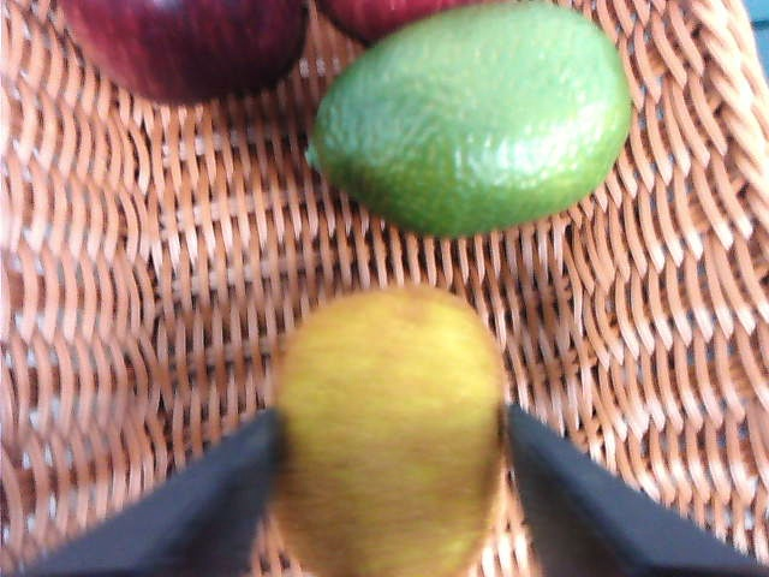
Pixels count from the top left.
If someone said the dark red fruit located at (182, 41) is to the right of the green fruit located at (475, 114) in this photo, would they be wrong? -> yes
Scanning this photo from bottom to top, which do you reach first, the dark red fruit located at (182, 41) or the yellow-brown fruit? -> the yellow-brown fruit
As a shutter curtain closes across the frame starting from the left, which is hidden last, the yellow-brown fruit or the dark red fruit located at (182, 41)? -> the yellow-brown fruit
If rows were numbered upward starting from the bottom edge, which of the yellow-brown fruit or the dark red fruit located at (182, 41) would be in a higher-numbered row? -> the dark red fruit
